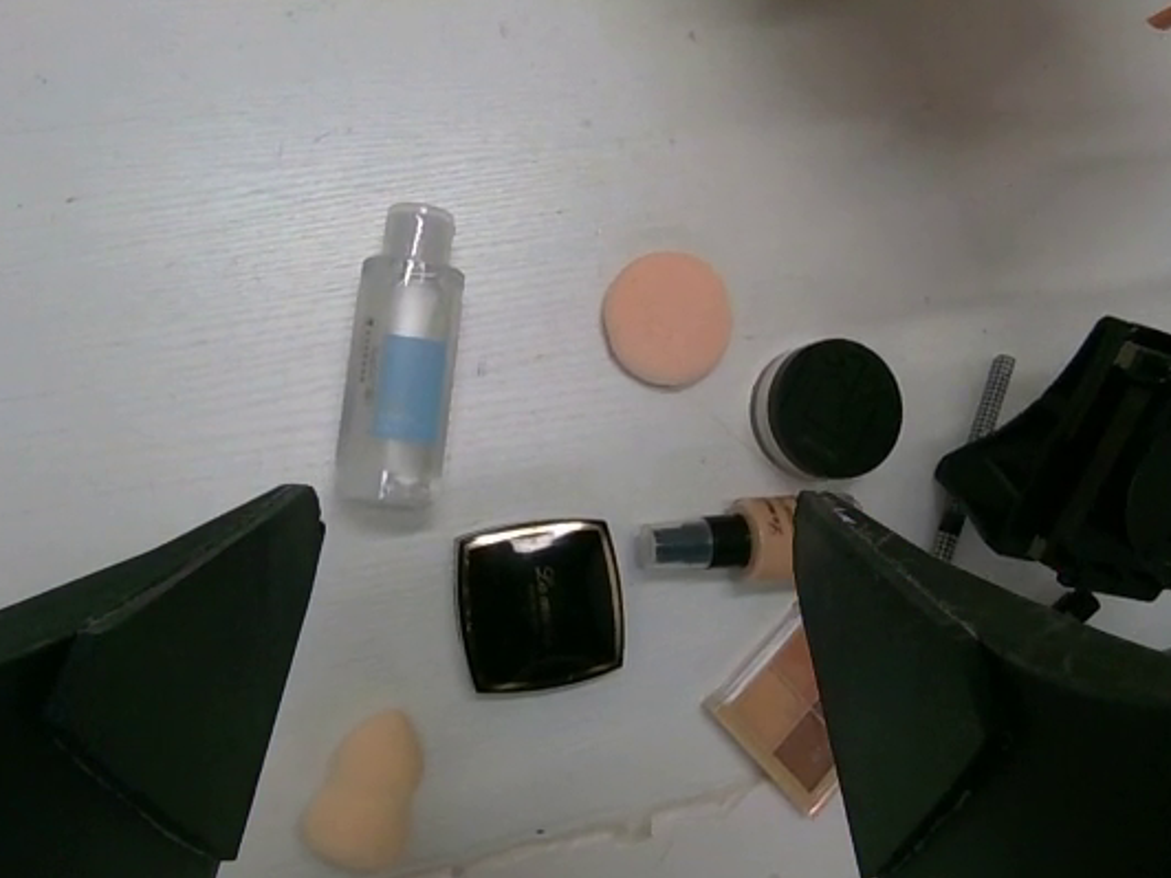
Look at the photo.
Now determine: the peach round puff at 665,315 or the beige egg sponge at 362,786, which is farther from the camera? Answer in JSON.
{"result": "peach round puff"}
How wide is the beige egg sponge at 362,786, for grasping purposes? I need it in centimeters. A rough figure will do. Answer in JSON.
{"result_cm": 3}
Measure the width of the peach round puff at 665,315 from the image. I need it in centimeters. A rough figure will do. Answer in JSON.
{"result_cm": 6}
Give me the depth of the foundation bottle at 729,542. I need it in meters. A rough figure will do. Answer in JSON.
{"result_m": 0.36}
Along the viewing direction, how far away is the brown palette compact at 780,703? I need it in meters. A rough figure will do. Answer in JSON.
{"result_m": 0.38}
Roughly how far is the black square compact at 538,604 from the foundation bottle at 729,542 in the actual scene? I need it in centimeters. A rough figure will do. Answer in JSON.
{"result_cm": 8}
